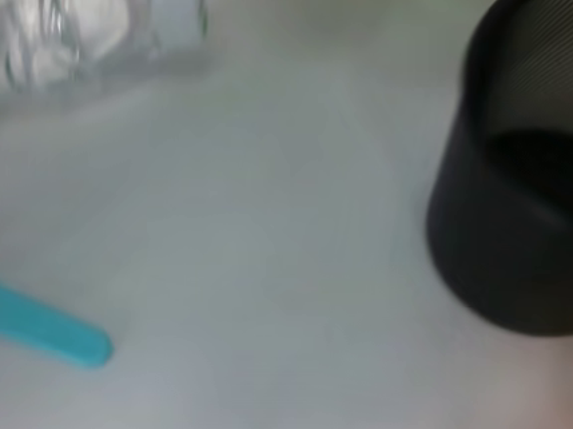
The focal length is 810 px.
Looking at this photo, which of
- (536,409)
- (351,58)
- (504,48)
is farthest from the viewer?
(351,58)

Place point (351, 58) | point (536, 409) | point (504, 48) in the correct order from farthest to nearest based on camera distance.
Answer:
point (351, 58), point (536, 409), point (504, 48)

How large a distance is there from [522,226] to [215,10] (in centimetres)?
18.8

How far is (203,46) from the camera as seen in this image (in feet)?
1.135

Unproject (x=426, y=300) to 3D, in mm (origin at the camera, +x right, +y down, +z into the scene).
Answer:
(51, 31, 296)

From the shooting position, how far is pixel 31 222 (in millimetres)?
317

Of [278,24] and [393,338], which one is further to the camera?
[278,24]

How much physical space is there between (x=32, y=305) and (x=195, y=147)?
8.9 centimetres

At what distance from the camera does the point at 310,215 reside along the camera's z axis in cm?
31.2

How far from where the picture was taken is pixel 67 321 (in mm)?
294

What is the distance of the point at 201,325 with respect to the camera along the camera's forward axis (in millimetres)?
296

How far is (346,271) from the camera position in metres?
0.302

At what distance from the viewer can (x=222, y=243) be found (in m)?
0.309

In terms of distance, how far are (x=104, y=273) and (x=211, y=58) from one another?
0.103 metres

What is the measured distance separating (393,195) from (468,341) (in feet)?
0.203

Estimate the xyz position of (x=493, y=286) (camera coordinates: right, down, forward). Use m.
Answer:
(0.066, 0.023, 0.261)

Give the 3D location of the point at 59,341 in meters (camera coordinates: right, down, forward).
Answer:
(-0.083, 0.046, 0.291)

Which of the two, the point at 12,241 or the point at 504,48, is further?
the point at 12,241

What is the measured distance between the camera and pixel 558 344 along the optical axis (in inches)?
11.32

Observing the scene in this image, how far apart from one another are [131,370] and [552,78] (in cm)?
17.6

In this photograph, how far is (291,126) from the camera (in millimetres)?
328

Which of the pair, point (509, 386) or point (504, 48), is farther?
point (509, 386)

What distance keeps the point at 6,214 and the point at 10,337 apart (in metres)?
0.053
